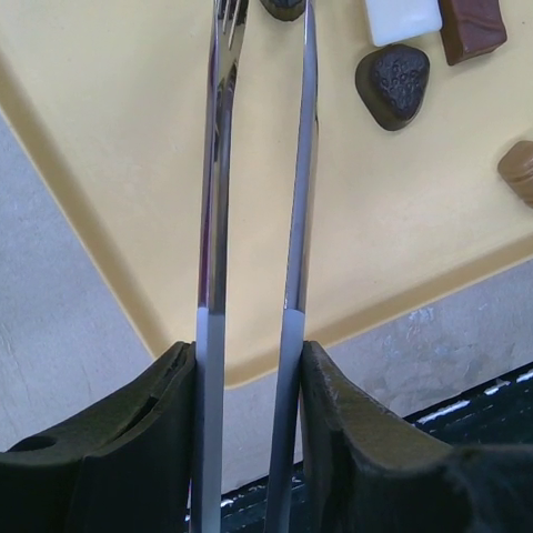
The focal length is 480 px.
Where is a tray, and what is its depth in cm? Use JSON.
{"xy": [89, 66], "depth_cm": 19.8}
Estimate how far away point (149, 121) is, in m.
0.20
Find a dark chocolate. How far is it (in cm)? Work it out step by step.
Pixel: (393, 71)
Edge pixels: (355, 77), (423, 94)
Span in the image = sqrt((423 - 355)**2 + (94 - 77)**2) = 70 px
Actual span ~ 2.8 cm
Depth = focal length * actual span / span in the image = 480 * 2.8 / 70 = 19.2 cm
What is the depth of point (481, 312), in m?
0.24
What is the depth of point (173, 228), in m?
0.22
